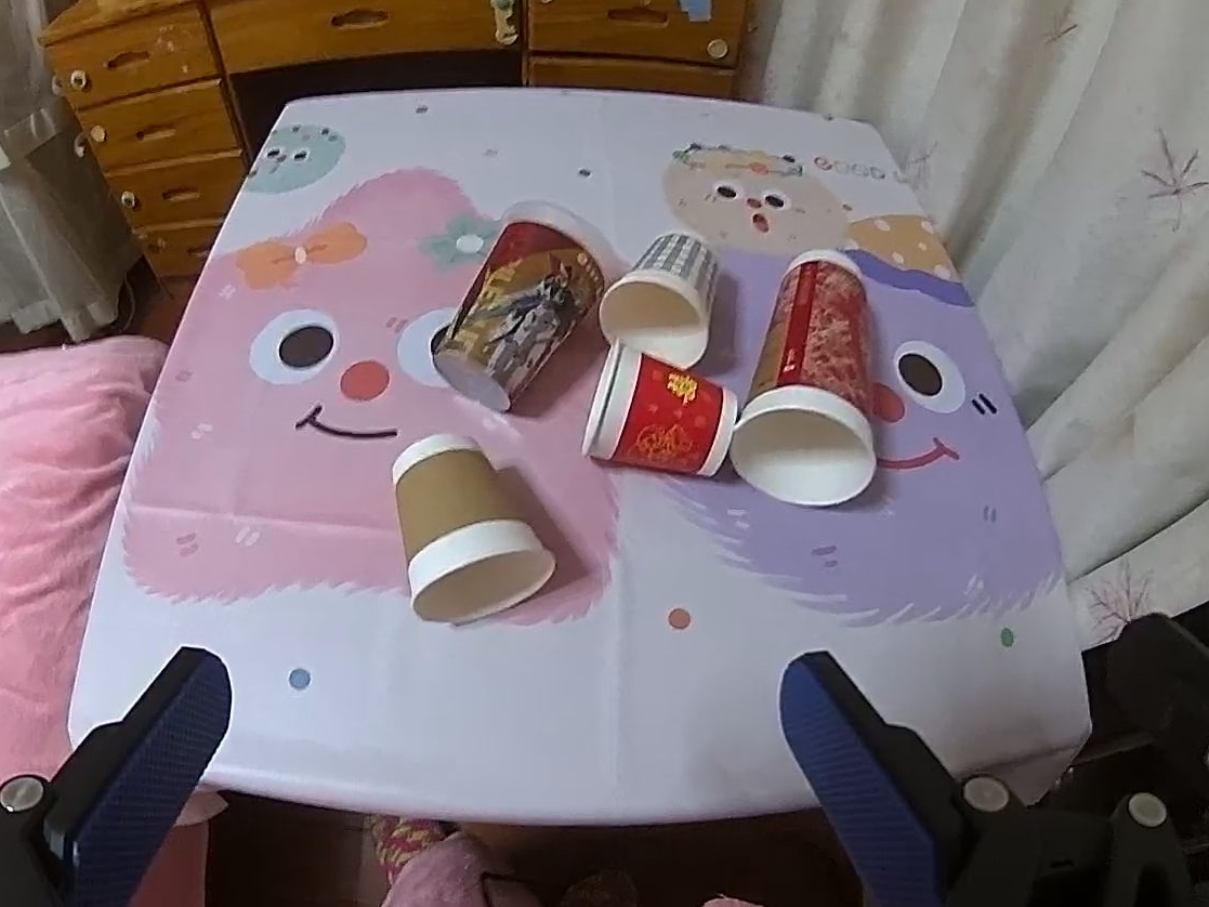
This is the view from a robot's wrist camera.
How far should the jaws open to grab the small red paper cup seen at column 654, row 415? (Unit: metres) Tell me briefly. -> About 0.092 m.
Range to the small red paper cup seen at column 654, row 415? (Unit: metres) Tell me briefly. -> Somewhere near 0.405 m.
